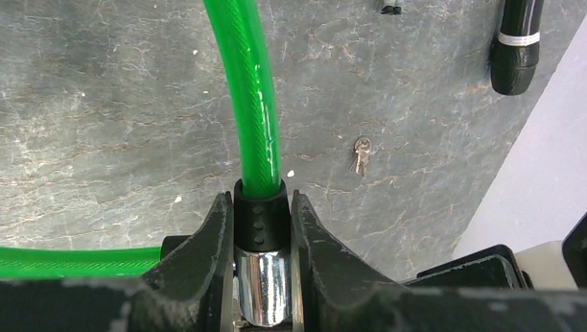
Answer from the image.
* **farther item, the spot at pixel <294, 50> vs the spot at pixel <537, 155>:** The spot at pixel <537, 155>
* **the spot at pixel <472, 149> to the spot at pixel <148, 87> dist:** 45.9 cm
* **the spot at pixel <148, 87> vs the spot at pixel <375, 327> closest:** The spot at pixel <375, 327>
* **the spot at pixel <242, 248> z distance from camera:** 12.7 cm
